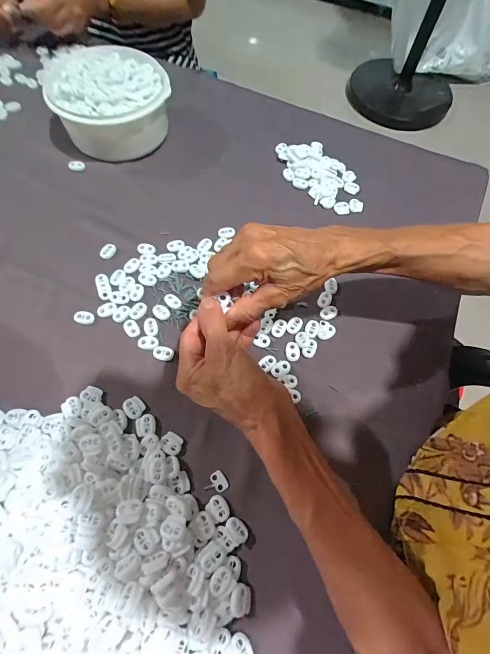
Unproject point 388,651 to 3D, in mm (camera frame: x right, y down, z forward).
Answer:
(85, 193, 204)

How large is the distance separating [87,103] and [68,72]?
5.6 centimetres

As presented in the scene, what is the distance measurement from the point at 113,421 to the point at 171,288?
0.535 ft

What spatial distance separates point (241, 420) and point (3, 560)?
0.736ft

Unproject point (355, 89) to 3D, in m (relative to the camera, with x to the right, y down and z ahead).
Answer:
(0.433, -0.931, 1.345)

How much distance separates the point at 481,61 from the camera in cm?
139.5

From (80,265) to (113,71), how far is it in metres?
0.283

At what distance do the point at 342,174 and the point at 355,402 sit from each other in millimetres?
342

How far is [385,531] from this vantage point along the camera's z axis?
0.307 metres

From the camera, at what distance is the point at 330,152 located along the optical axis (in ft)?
1.944

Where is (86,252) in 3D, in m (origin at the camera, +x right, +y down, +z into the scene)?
(-0.197, -0.092, 0.426)

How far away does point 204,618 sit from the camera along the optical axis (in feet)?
0.897

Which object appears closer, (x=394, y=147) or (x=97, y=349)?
(x=97, y=349)

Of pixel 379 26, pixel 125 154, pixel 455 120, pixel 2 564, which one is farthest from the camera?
pixel 379 26

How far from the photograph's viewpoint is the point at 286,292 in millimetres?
273

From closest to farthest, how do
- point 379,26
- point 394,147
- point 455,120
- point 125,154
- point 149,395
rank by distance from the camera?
1. point 149,395
2. point 125,154
3. point 394,147
4. point 455,120
5. point 379,26

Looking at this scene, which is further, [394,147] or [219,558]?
[394,147]

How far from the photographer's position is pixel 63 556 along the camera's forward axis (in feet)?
0.907

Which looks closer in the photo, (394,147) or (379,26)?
(394,147)

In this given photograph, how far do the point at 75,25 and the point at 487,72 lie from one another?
1.649 m

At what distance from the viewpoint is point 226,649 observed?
27.0 cm

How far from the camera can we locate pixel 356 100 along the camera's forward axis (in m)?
1.388

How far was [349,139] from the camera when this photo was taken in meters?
0.574
